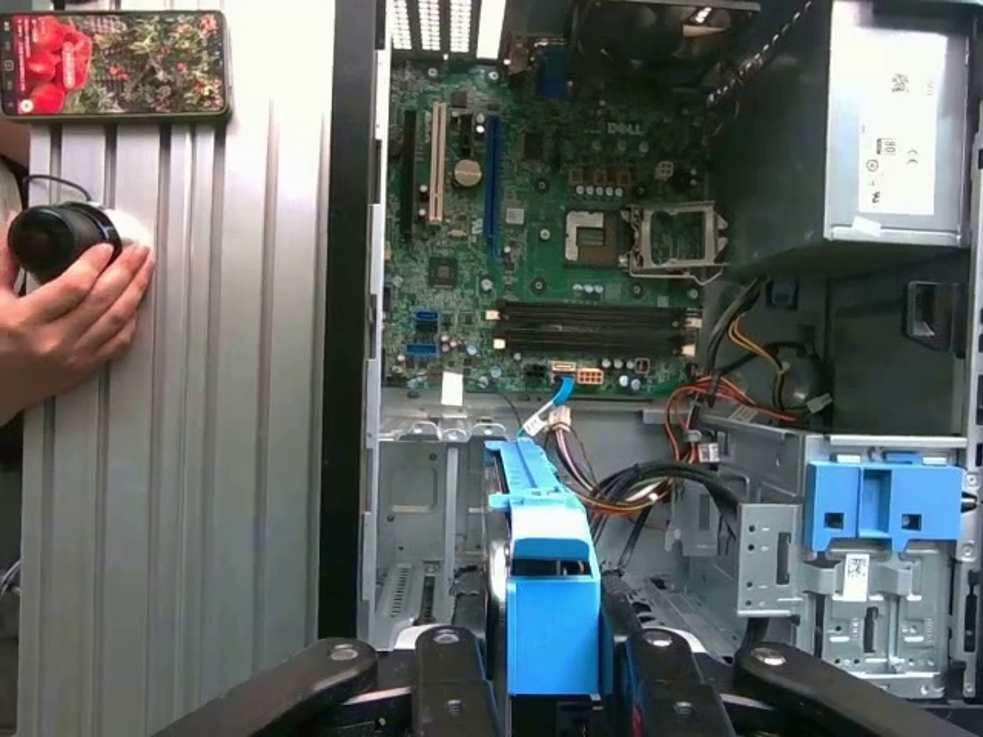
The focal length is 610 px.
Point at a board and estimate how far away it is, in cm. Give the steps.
Location: (575, 157)
Edge pixels: (537, 390), (551, 101)
Apparent span = sqrt((551 - 537)^2 + (390 - 101)^2) = 289 px
Physical span ≈ 21.8 cm
Depth = focal length * physical span / apparent span = 610 * 21.8 / 289 = 46.0 cm
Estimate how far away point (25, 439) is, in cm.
44.9
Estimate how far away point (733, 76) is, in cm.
42.6
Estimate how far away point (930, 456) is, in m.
0.327
